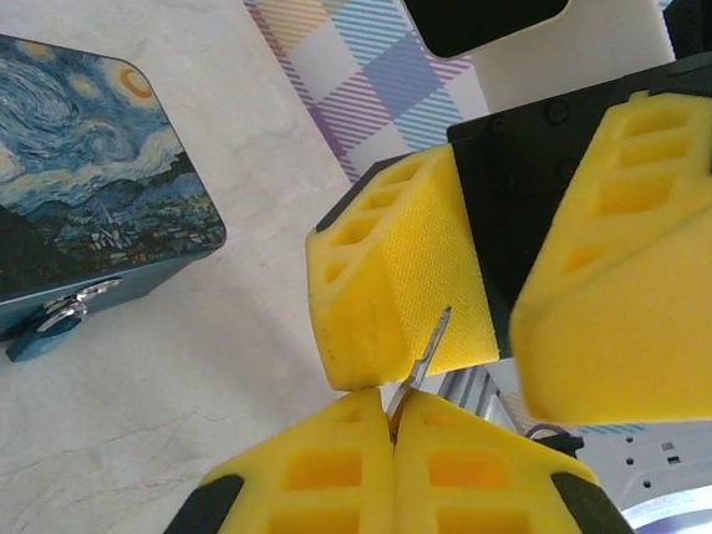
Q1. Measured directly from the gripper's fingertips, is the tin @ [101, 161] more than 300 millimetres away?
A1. nope

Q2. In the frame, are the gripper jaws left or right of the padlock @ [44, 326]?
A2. right

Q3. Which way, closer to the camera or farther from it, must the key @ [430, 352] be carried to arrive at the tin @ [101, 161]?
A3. farther

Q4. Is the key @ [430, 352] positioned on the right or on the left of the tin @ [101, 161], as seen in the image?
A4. right

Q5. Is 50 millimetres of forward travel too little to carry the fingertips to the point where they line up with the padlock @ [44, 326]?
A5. yep

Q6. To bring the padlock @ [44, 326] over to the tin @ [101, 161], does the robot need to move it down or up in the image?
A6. up

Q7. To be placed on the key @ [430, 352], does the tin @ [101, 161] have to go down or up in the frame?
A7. down

